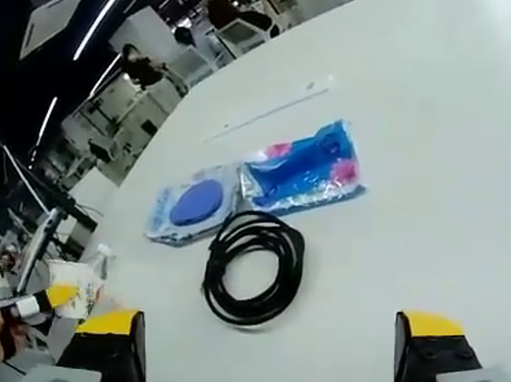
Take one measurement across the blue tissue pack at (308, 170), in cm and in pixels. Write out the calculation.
Real size ≈ 13.5 cm
Endpoints: (241, 192), (356, 155)
Size in the image = √((356 - 241)² + (192 - 155)²) = 121 px
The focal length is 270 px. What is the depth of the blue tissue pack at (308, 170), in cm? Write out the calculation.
Depth = focal length · real size / size in the image = 270 · 13.5 / 121 = 30.1 cm
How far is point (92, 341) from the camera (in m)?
0.074
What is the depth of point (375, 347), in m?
0.150
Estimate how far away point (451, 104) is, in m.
0.234
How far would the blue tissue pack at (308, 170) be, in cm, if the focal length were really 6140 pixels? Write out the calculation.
Depth = focal length · real size / size in the image = 6140 · 13.5 / 121 = 685.0 cm
